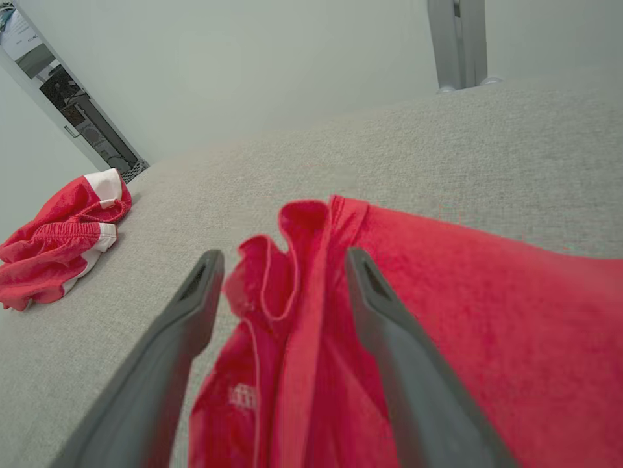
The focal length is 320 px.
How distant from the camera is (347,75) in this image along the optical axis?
629 millimetres

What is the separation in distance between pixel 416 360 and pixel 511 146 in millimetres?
203

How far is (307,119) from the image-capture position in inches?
28.87

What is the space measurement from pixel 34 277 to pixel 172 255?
179 millimetres

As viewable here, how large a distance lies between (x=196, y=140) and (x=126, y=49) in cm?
28.3

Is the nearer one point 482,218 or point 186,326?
point 186,326

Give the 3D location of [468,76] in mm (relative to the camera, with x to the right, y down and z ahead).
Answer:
(262, -265, 566)

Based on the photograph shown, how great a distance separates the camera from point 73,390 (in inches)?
8.87

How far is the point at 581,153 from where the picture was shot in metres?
0.20

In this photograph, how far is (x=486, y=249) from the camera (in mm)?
163

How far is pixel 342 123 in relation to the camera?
36.3 centimetres

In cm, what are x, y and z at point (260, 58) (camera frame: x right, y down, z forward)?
(-10.6, -36.6, 65.9)

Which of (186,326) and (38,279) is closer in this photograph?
(186,326)

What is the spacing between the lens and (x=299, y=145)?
1.157 feet

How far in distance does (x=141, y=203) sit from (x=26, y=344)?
20.9 centimetres

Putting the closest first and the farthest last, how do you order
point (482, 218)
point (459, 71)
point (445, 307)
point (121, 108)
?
point (445, 307)
point (482, 218)
point (459, 71)
point (121, 108)

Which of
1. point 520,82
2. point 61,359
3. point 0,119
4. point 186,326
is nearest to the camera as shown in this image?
point 186,326

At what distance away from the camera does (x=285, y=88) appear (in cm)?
69.2

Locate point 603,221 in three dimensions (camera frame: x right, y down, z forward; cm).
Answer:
(13.7, -0.6, 16.3)

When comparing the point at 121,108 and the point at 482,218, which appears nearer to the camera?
the point at 482,218

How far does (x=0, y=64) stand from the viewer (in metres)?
0.62

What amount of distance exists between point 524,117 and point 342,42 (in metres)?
0.44

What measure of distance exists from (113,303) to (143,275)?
0.04 m
